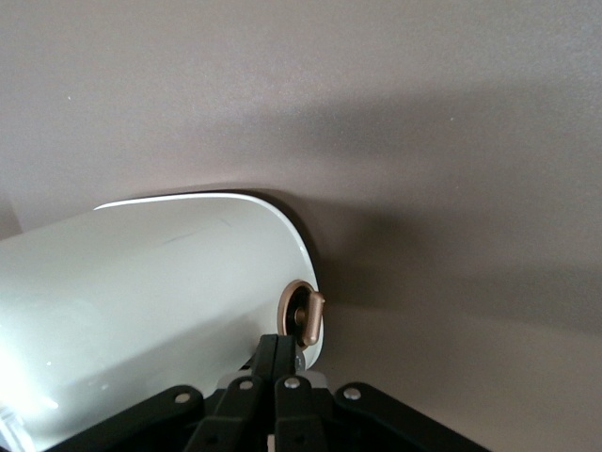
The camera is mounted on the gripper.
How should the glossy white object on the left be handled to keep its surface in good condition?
gently, without scratching its finish
what is distance of point (x=203, y=227) to the camera
Measure in centimetres. Number only.
18.7
Quick one: point (x=164, y=261) nearer the lens than point (x=182, y=84)? Return a boolean.
True
How far is the point at (x=311, y=316) from where the picture was taken in centimetres? Number only.
19.8
How much distance separates the camera from point (x=101, y=160) in centimetres? Number only.
30.9
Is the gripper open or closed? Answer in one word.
closed
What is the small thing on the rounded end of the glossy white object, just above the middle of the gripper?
a copper-coloured knob or handle
